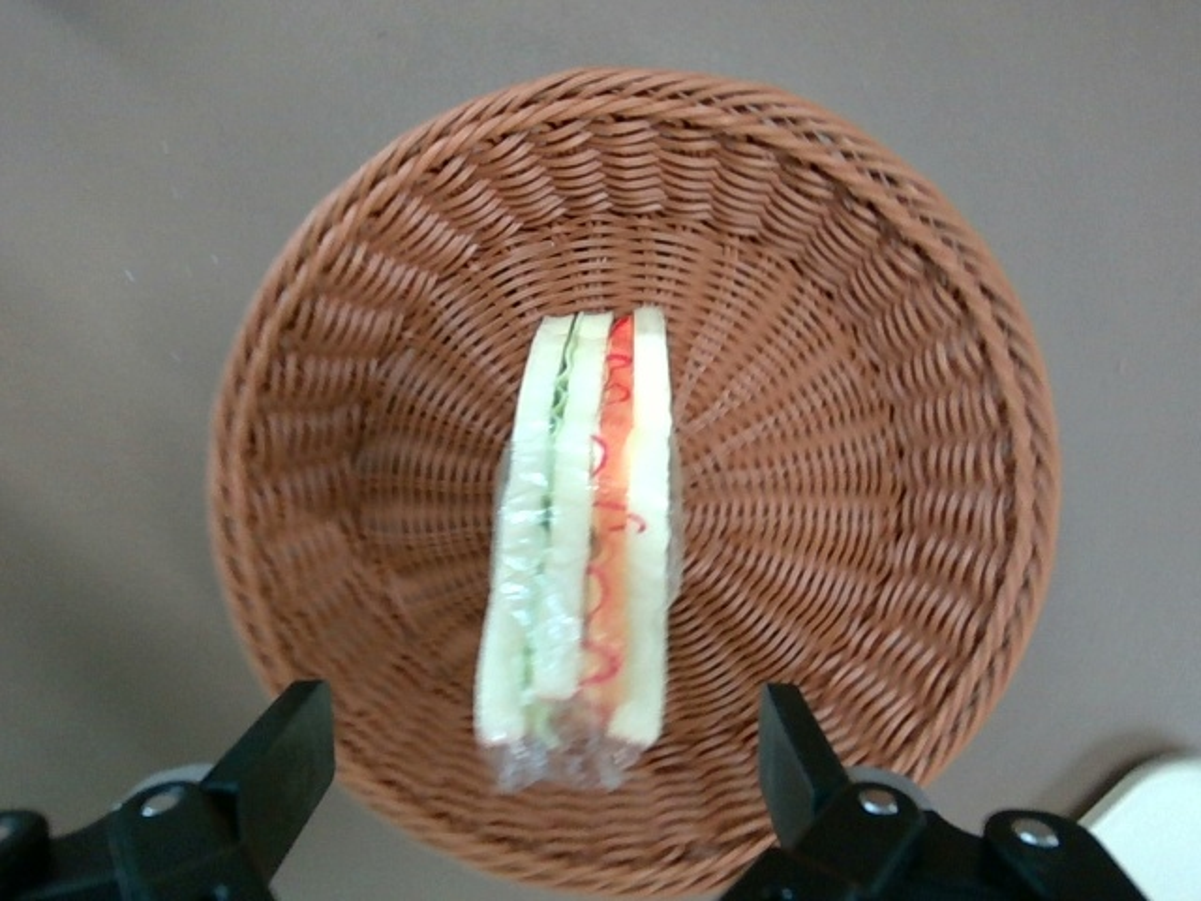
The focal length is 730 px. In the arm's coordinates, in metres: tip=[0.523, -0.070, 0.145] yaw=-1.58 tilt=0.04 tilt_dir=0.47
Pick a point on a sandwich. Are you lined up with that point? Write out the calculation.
Sandwich: at (582, 543)
Going straight down, the gripper lands at: (559, 649)
Offset right in the picture ≈ 0.006 m
Offset up in the picture ≈ 0.022 m
Picture right, in the arm's axes = (cos(yaw), sin(yaw)) = (cos(-1.58), sin(-1.58)) = (-0.009, -1.000)
Picture up, in the arm's axes = (-sin(yaw), cos(yaw)) = (1.000, -0.009)
Move = offset right * picture right + offset up * picture up = 0.006 * (-0.009, -1.000) + 0.022 * (1.000, -0.009) = (0.022, -0.006) m
Goal = tip + move = (0.523, -0.070) + (0.022, -0.006) = (0.545, -0.076) m
Distance to move = sqrt(0.022^2 + (-0.006)^2) = 0.023 m
Lined up (within 0.02 m)? 0.023 >= 0.02, so no
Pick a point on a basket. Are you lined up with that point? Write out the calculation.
Basket: at (941, 376)
Going straight down, the gripper lands at: (559, 649)
Offset right in the picture ≈ 0.131 m
Offset up in the picture ≈ 0.067 m
Picture right, in the arm's axes = (cos(yaw), sin(yaw)) = (cos(-1.58), sin(-1.58)) = (-0.009, -1.000)
Picture up, in the arm's axes = (-sin(yaw), cos(yaw)) = (1.000, -0.009)
Move = offset right * picture right + offset up * picture up = 0.131 * (-0.009, -1.000) + 0.067 * (1.000, -0.009) = (0.066, -0.132) m
Goal = tip + move = (0.523, -0.070) + (0.066, -0.132) = (0.589, -0.202) m
Distance to move = sqrt(0.066^2 + (-0.132)^2) = 0.148 m
Lined up (within 0.02 m)? 0.148 >= 0.02, so no
